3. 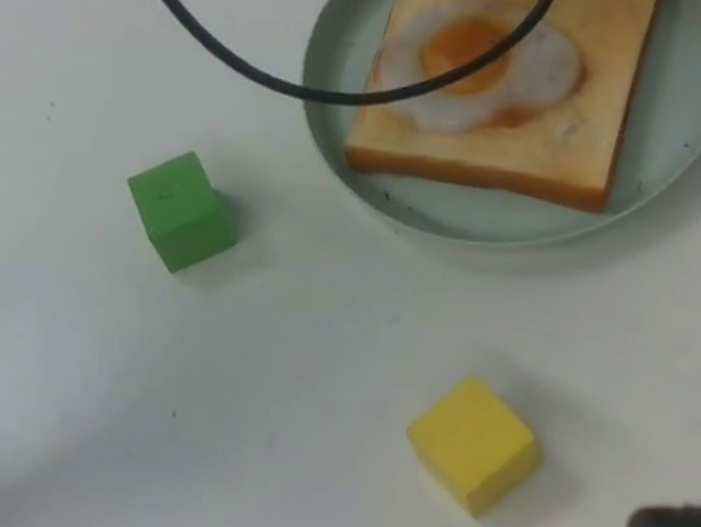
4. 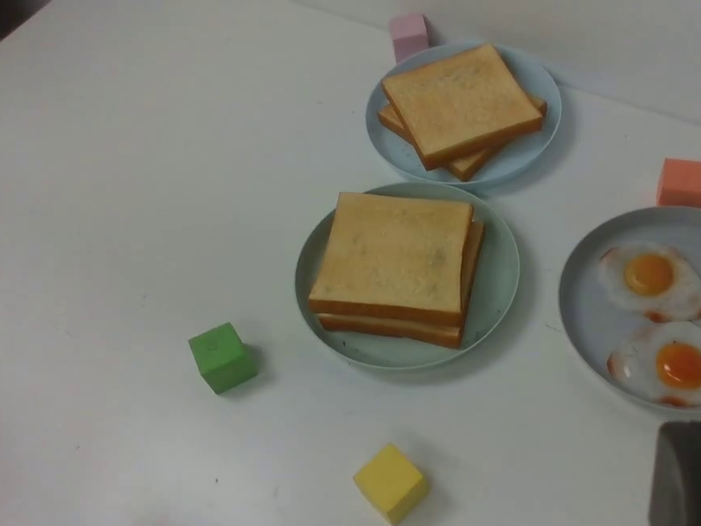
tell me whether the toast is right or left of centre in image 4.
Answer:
right
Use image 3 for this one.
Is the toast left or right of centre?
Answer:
right
